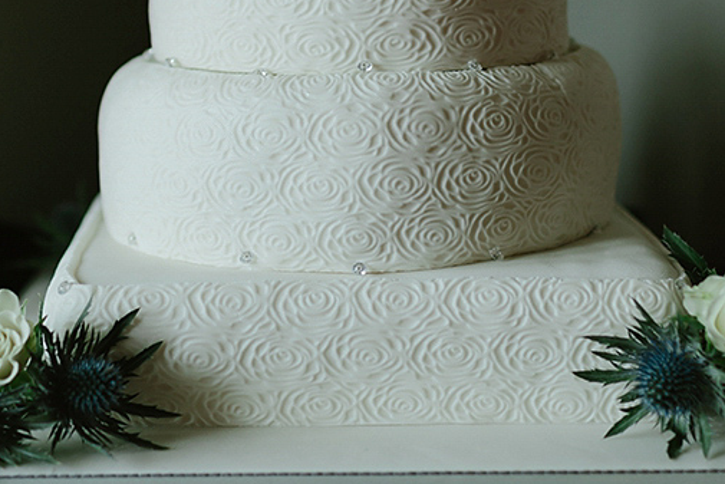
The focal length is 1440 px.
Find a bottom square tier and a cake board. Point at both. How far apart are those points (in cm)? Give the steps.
Bottom square tier: at (376, 333), depth: about 56.0 cm
Cake board: at (371, 471), depth: about 53.0 cm
Gap across the image: about 4.4 cm
Depth gap = 56.0 - 53.0 = 3.0 cm
Straight-line distance = sqrt(gap across the image^2 + depth gap^2) = sqrt(4.4^2 + 3.0^2) = 5.3 cm
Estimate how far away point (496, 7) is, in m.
0.588
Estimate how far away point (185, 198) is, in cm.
58.3
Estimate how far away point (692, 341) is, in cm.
55.2
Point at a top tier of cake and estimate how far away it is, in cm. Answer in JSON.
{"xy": [359, 2], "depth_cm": 57.1}
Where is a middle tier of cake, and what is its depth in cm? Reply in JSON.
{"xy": [358, 161], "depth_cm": 56.2}
